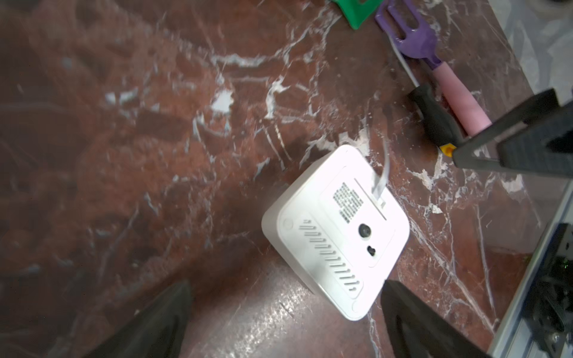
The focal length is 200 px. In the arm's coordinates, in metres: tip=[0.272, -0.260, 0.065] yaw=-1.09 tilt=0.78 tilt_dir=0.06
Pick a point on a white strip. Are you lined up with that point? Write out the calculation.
White strip: pixel (381, 186)
Where the gripper would land if lowered vertically: (256, 269)
Offset right in the image: about 0.083 m
Offset up in the image: about 0.056 m
Image right, in the arm's axes = (cos(yaw), sin(yaw)) = (cos(-1.09), sin(-1.09)) = (0.462, -0.887)
Image up, in the arm's axes = (-sin(yaw), cos(yaw)) = (0.887, 0.462)
Move = offset right * image right + offset up * image up = 0.083 * (0.462, -0.887) + 0.056 * (0.887, 0.462) = (0.088, -0.048) m
New position = tip + move = (0.272, -0.260) + (0.088, -0.048) = (0.360, -0.308) m
Length of the move = sqrt(0.088^2 + (-0.048)^2) = 0.100 m
Lined up (within 0.02 m)? 0.100 >= 0.02, so no
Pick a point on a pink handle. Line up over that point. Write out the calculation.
Pink handle: pixel (461, 100)
Where the gripper would land if lowered vertically: (256, 269)
Offset right in the image: about 0.258 m
Offset up in the image: about 0.176 m
Image right, in the arm's axes = (cos(yaw), sin(yaw)) = (cos(-1.09), sin(-1.09)) = (0.462, -0.887)
Image up, in the arm's axes = (-sin(yaw), cos(yaw)) = (0.887, 0.462)
Move = offset right * image right + offset up * image up = 0.258 * (0.462, -0.887) + 0.176 * (0.887, 0.462) = (0.275, -0.148) m
New position = tip + move = (0.272, -0.260) + (0.275, -0.148) = (0.547, -0.408) m
Length of the move = sqrt(0.275^2 + (-0.148)^2) = 0.312 m
Lined up to begin with (within 0.02 m)? 0.312 >= 0.02, so no
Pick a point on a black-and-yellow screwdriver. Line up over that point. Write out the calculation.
Black-and-yellow screwdriver: pixel (434, 120)
Where the gripper would land if lowered vertically: (256, 269)
Offset right in the image: about 0.200 m
Offset up in the image: about 0.141 m
Image right, in the arm's axes = (cos(yaw), sin(yaw)) = (cos(-1.09), sin(-1.09)) = (0.462, -0.887)
Image up, in the arm's axes = (-sin(yaw), cos(yaw)) = (0.887, 0.462)
Move = offset right * image right + offset up * image up = 0.200 * (0.462, -0.887) + 0.141 * (0.887, 0.462) = (0.217, -0.112) m
New position = tip + move = (0.272, -0.260) + (0.217, -0.112) = (0.489, -0.372) m
Length of the move = sqrt(0.217^2 + (-0.112)^2) = 0.244 m
Lined up to begin with (within 0.02 m)? 0.244 >= 0.02, so no
